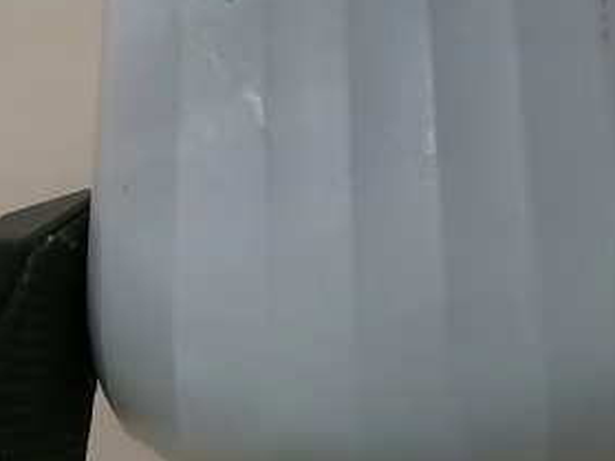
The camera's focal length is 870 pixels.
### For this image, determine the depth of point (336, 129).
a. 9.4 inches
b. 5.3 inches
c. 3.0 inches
c

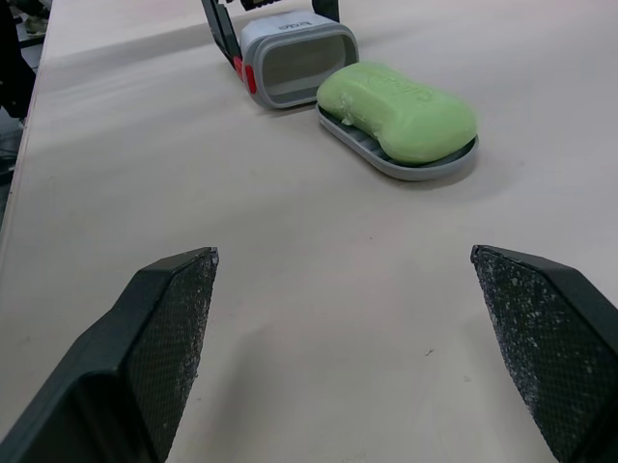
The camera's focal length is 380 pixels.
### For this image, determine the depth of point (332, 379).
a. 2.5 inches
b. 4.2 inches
b

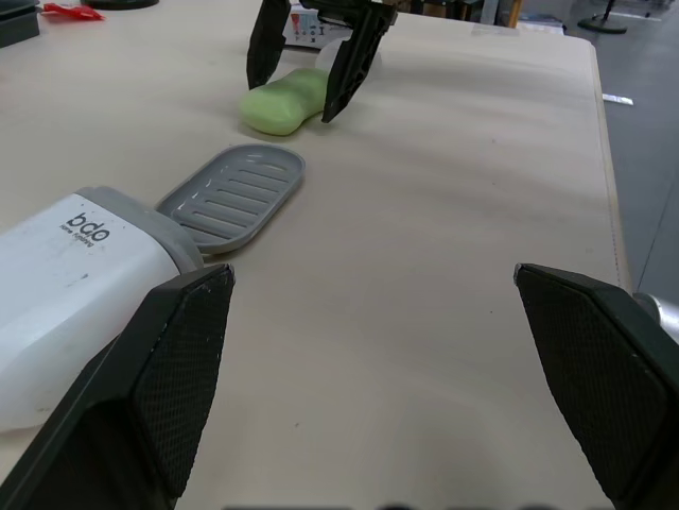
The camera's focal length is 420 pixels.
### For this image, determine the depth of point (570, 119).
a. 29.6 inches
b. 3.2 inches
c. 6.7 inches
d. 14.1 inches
d

